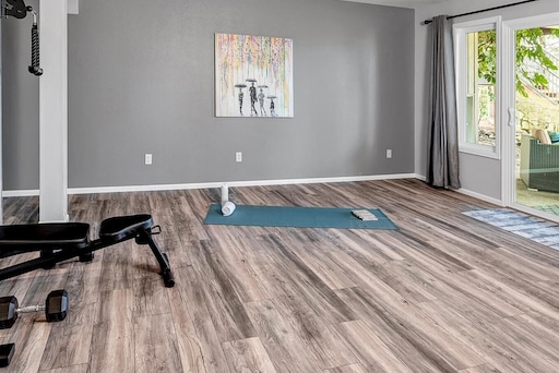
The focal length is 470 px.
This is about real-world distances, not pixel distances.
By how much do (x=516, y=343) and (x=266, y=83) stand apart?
14.5 ft

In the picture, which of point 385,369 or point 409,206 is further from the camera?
point 409,206

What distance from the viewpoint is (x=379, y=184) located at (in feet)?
20.5

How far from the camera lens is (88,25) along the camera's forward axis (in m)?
5.14

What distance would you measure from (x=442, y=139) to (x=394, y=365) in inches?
176

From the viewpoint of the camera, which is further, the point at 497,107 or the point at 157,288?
the point at 497,107

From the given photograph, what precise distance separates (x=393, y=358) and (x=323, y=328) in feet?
1.26

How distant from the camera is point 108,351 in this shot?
2037mm

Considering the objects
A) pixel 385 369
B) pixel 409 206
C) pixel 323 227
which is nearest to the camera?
pixel 385 369

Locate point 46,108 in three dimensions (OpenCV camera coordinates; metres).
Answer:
(-1.91, -0.64, 3.79)

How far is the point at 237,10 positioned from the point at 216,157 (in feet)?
5.99

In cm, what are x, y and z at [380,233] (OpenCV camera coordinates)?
(85, 40, 398)

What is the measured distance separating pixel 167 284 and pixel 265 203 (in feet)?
7.83

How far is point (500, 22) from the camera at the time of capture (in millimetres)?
5104

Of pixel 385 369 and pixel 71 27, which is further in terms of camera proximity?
pixel 71 27

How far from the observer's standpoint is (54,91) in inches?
149

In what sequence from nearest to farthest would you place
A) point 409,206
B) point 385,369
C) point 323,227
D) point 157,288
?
point 385,369, point 157,288, point 323,227, point 409,206

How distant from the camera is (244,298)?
104 inches

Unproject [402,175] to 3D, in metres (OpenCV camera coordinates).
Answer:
(1.77, -0.17, 6.77)

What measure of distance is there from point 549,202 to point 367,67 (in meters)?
2.88

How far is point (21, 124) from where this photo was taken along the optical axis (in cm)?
503

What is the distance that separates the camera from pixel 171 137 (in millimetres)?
5608

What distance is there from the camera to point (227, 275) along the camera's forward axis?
3.00 metres
